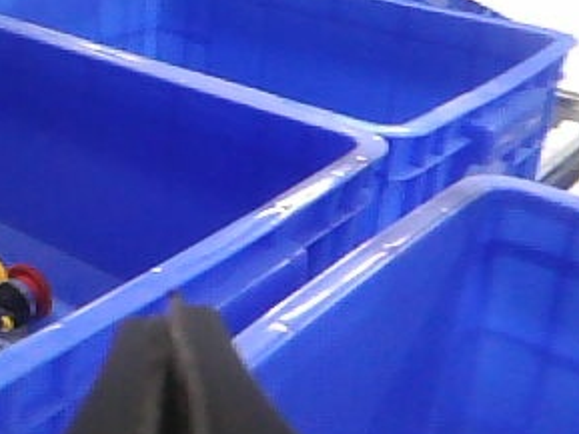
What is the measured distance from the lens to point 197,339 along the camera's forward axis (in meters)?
0.106

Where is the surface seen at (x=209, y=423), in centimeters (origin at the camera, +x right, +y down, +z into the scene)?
(-0.7, 1.8, 8.9)

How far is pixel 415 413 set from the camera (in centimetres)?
51.0

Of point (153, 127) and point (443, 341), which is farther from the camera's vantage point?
point (153, 127)

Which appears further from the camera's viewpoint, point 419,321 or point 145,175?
point 145,175

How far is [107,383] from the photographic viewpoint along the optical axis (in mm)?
96

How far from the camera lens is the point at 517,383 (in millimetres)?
542

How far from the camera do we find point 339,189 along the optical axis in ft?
1.613

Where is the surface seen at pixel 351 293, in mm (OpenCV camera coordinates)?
(23, 29, 394)

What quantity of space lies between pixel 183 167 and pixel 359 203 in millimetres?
132

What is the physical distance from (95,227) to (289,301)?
12.61 inches

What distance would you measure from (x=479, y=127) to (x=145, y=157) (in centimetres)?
21.2

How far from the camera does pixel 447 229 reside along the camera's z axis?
0.471 m

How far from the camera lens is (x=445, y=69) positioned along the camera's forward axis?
85.1cm

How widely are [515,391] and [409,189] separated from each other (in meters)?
0.124

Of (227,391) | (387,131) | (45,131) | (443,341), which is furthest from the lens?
(45,131)

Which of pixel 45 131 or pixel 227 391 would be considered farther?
pixel 45 131

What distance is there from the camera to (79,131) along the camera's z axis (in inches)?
25.60

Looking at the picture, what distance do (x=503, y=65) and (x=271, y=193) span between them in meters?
0.323

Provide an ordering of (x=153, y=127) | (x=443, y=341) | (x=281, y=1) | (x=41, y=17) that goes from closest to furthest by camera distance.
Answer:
1. (x=443, y=341)
2. (x=153, y=127)
3. (x=41, y=17)
4. (x=281, y=1)

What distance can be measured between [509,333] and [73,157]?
30.2 centimetres

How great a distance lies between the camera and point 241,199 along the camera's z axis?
0.595 m

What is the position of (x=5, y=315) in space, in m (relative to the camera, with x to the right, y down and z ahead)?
(-0.170, 0.060, 0.584)
